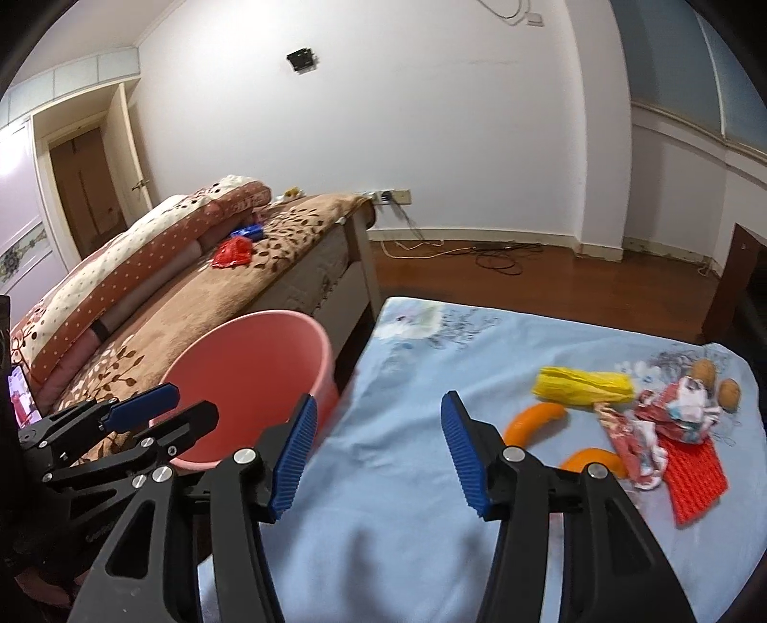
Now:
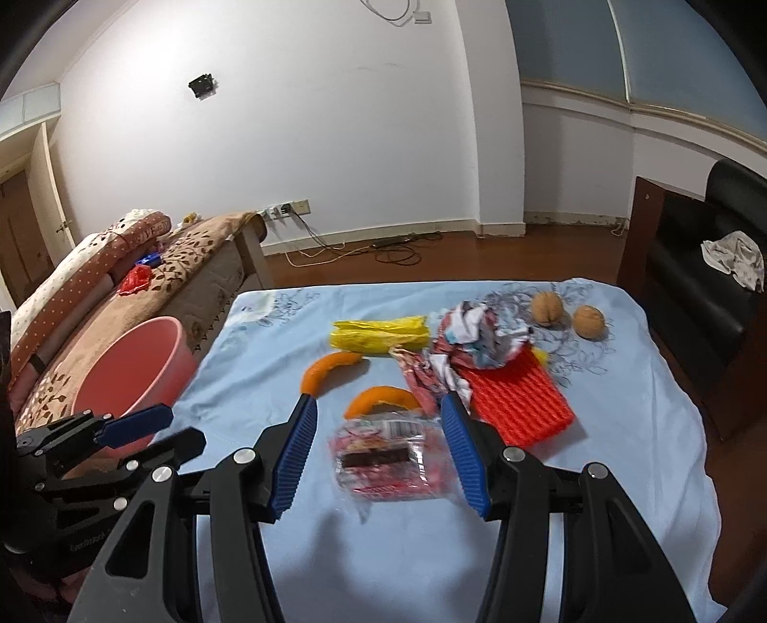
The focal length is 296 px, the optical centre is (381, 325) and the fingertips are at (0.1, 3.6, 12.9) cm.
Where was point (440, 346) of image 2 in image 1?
[650, 413]
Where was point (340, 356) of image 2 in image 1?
[550, 408]
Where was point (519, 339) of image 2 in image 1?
[711, 417]
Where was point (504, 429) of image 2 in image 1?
[682, 501]
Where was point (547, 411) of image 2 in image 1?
[711, 484]
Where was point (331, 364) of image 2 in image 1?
[544, 417]
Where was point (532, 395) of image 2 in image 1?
[704, 469]
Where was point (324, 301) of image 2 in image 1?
[506, 330]
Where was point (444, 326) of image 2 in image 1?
[667, 399]
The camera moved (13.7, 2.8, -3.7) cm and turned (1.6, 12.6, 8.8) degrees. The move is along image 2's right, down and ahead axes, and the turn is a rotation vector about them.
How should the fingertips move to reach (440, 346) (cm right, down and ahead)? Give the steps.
Same point in image 1: (650, 413)
Lens distortion: too large to triangulate
Depth ≈ 23.4 cm
Right of the camera = (x - centre x) * depth / focal length = (440 - 381) * 23.4 / 296 = 4.7 cm
Down from the camera = (y - centre y) * depth / focal length = (346 - 325) * 23.4 / 296 = 1.7 cm
From the fingertips = (right, down, depth) - fingertips = (4.7, 1.7, 23.4) - (0.1, 3.6, 12.9) = (4.6, -1.9, 10.5) cm
Between the fingers? no
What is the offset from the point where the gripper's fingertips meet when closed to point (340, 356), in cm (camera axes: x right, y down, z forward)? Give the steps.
Same point in image 1: (550, 408)
Lens distortion: too large to triangulate
Depth ≈ 26.6 cm
Right of the camera = (x - centre x) * depth / focal length = (340 - 381) * 26.6 / 296 = -3.7 cm
Down from the camera = (y - centre y) * depth / focal length = (356 - 325) * 26.6 / 296 = 2.8 cm
From the fingertips = (right, down, depth) - fingertips = (-3.7, 2.8, 26.6) - (0.1, 3.6, 12.9) = (-3.8, -0.8, 13.7) cm
Between the fingers? no
